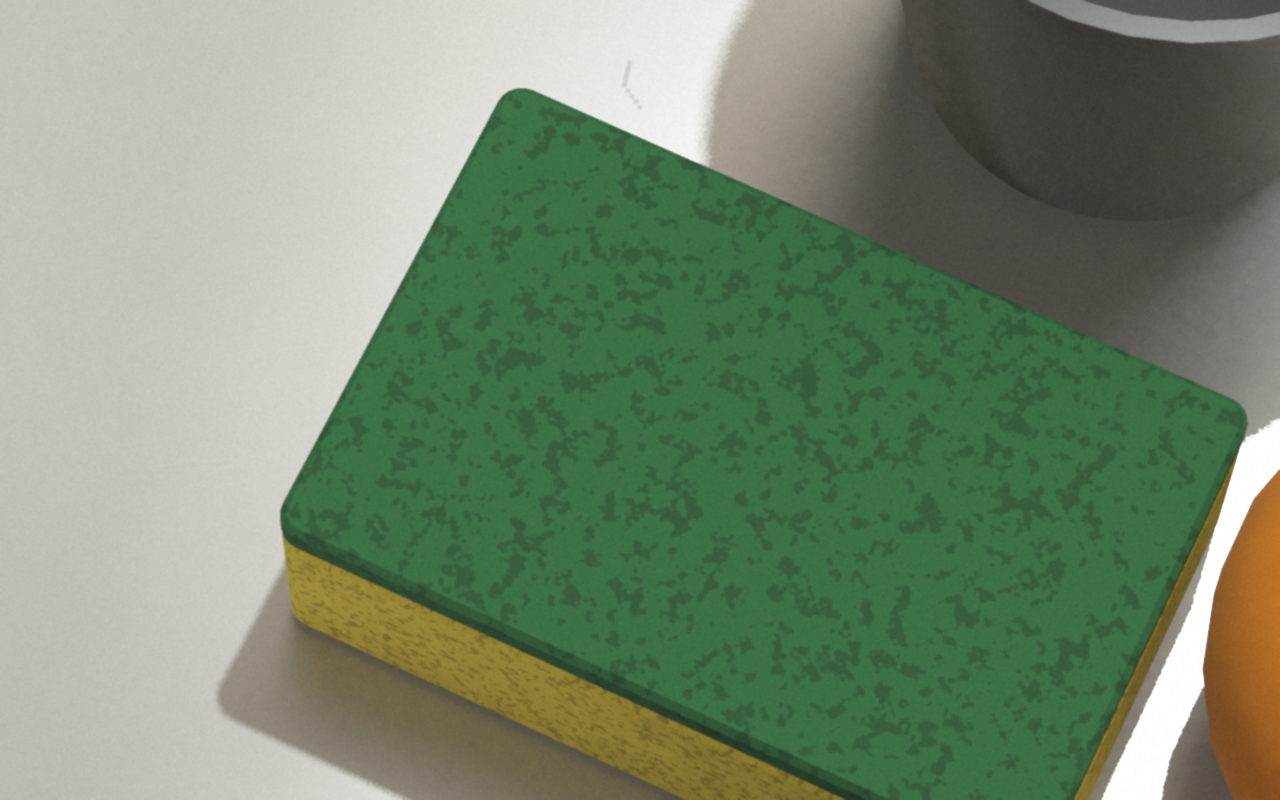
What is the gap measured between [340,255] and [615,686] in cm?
9.3

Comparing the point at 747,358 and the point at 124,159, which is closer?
the point at 747,358

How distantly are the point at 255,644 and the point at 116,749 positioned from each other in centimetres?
2.4

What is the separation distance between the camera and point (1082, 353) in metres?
0.770

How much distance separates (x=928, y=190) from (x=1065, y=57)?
0.244 feet

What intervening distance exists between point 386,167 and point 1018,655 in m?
0.127

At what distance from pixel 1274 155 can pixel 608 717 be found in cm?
12.5

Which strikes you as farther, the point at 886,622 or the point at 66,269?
the point at 66,269

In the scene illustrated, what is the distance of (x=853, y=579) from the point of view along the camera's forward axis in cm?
75.8

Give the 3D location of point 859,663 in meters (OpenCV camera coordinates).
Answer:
(0.029, 0.034, 0.753)

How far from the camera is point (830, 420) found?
76.6cm

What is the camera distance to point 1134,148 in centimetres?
78.1

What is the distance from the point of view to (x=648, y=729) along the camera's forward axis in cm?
76.4

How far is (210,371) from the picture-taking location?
0.808 meters

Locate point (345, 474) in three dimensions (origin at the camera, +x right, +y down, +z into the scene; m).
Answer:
(-0.039, 0.010, 0.762)

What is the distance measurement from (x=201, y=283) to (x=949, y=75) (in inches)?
4.32

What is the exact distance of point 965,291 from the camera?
773mm

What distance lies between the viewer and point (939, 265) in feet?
2.674

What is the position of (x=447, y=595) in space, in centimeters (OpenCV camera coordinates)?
(-2.5, 2.6, 75.6)

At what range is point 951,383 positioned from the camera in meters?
0.768

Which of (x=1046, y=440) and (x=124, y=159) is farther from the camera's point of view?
(x=124, y=159)
